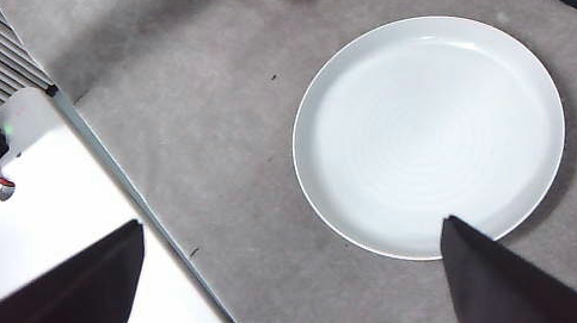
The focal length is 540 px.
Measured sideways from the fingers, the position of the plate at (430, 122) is 10 cm right.
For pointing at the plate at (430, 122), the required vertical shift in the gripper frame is down.
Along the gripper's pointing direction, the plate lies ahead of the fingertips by 26 cm.
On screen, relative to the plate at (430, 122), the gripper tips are lower.
